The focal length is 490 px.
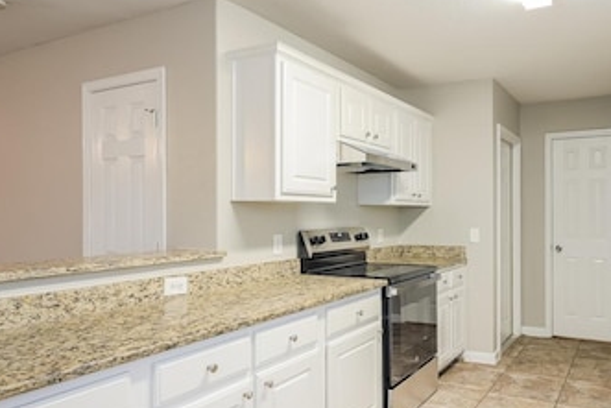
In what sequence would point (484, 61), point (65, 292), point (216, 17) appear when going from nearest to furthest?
point (65, 292) → point (216, 17) → point (484, 61)

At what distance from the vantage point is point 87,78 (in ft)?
11.3

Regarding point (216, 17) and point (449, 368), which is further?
point (449, 368)

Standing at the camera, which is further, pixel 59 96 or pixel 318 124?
pixel 59 96

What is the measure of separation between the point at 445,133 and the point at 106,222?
2736 mm

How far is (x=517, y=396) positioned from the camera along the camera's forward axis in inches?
126

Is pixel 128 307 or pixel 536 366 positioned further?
pixel 536 366

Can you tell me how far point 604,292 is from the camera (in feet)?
14.3

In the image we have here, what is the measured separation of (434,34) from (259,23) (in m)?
1.10

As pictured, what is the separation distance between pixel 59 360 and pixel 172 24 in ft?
6.81

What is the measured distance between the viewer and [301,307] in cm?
219

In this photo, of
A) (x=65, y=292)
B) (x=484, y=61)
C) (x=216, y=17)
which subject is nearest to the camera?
(x=65, y=292)

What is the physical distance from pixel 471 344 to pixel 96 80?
3466 millimetres

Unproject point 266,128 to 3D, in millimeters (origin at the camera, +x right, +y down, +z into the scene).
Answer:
(-174, -402, 2661)

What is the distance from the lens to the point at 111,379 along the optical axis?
1.52 m

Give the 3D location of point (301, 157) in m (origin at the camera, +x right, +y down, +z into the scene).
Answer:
(0.01, -0.26, 2.78)

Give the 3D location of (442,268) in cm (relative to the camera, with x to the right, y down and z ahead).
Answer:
(111, 51, 371)

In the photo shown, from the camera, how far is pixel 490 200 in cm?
394

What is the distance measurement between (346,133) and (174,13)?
1.19 meters

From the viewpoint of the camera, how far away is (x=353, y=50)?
3.49 meters

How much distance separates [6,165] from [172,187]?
182 centimetres

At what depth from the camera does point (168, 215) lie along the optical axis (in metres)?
2.94

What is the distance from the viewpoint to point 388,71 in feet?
12.9
